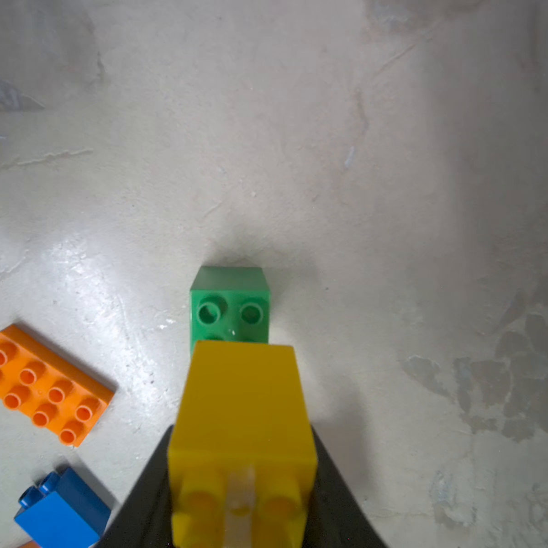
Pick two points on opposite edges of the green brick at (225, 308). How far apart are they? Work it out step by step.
Physical span ≈ 3.1 cm
Opposite edges: (191, 308), (269, 308)
Span in the image = 269 - 191 = 78 px
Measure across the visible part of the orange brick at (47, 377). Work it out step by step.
Physical span ≈ 3.4 cm
Opposite edges: (23, 412), (61, 358)
Span in the image = sqrt((61 - 23)^2 + (412 - 358)^2) = 66 px
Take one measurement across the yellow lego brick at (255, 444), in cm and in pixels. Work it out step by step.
Physical span ≈ 3.5 cm
Opposite edges: (169, 444), (314, 444)
Span in the image = 314 - 169 = 145 px
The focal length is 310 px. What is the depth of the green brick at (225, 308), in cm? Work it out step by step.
Distance = focal length * physical span / span in the image = 310 * 3.1 / 78 = 12.3 cm
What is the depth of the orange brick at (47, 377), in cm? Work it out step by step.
Distance = focal length * physical span / span in the image = 310 * 3.4 / 66 = 16.0 cm
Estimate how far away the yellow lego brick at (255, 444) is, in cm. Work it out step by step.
Distance = focal length * physical span / span in the image = 310 * 3.5 / 145 = 7.5 cm
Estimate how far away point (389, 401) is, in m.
0.177
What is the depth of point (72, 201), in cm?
15.0
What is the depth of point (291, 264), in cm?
15.8
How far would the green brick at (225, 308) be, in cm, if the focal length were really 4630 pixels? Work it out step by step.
Distance = focal length * physical span / span in the image = 4630 * 3.1 / 78 = 184.0 cm
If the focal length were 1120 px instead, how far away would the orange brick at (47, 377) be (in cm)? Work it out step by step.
Distance = focal length * physical span / span in the image = 1120 * 3.4 / 66 = 57.7 cm
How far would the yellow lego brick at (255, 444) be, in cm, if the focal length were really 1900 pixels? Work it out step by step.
Distance = focal length * physical span / span in the image = 1900 * 3.5 / 145 = 45.9 cm
